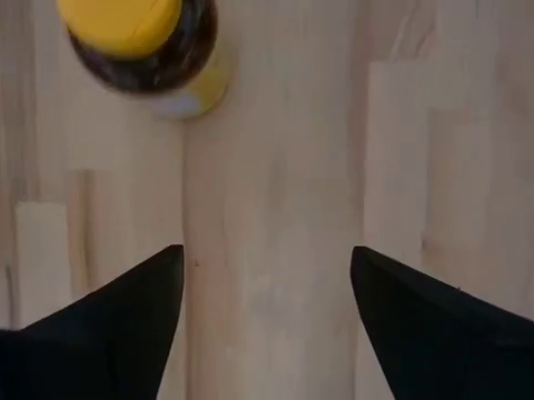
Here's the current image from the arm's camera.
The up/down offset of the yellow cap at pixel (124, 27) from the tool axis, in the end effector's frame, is 7.2 cm up.
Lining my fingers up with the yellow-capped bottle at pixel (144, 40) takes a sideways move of 4.9 cm left.
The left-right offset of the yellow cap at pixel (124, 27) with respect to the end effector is 5.5 cm left.
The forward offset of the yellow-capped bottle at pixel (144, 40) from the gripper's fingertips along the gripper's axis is 5.7 cm.
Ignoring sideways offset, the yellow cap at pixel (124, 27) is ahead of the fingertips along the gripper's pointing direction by 5.5 cm.
